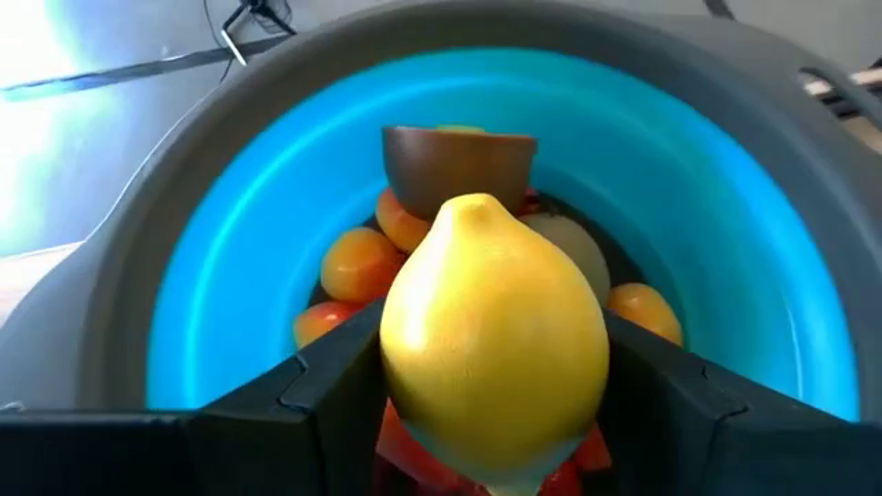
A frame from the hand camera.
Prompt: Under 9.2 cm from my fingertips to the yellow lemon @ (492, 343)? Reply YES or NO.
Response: YES

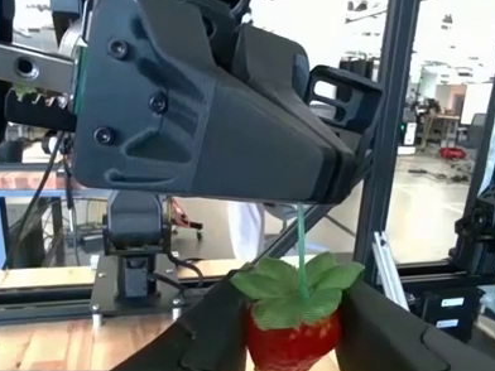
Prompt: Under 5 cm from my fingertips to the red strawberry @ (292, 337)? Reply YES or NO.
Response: YES

